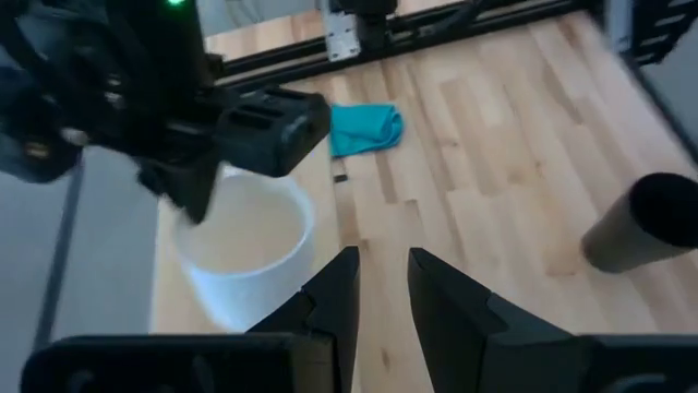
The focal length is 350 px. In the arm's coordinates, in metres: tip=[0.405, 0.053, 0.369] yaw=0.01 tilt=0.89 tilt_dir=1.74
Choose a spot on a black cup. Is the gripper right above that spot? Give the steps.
Black cup: pixel (644, 233)
Spot straight below the gripper: (423, 367)
Gap right in the picture ~ 0.216 m
Gap up in the picture ~ 0.097 m
Picture right, in the arm's axes = (cos(yaw), sin(yaw)) = (cos(0.01), sin(0.01)) = (1.000, 0.010)
Picture up, in the arm's axes = (-sin(yaw), cos(yaw)) = (-0.010, 1.000)
Move = gap right * picture right + gap up * picture up = 0.216 * (1.000, 0.010) + 0.097 * (-0.010, 1.000) = (0.215, 0.099) m
Goal = tip + move = (0.405, 0.053) + (0.215, 0.099) = (0.620, 0.152) m
Distance to move = sqrt(0.215**2 + 0.099**2) = 0.237 m
Lined up (within 0.02 m)? 0.237 >= 0.02, so no
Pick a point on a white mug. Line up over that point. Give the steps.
White mug: pixel (241, 295)
Spot straight below the gripper: (423, 367)
Gap right in the picture ~ -0.096 m
Gap up in the picture ~ 0.019 m
Picture right, in the arm's axes = (cos(yaw), sin(yaw)) = (cos(0.01), sin(0.01)) = (1.000, 0.010)
Picture up, in the arm's axes = (-sin(yaw), cos(yaw)) = (-0.010, 1.000)
Move = gap right * picture right + gap up * picture up = -0.096 * (1.000, 0.010) + 0.019 * (-0.010, 1.000) = (-0.096, 0.018) m
Goal = tip + move = (0.405, 0.053) + (-0.096, 0.018) = (0.309, 0.071) m
Distance to move = sqrt((-0.096)**2 + 0.018**2) = 0.098 m
Lined up before the move (within 0.02 m)? 0.098 >= 0.02, so no
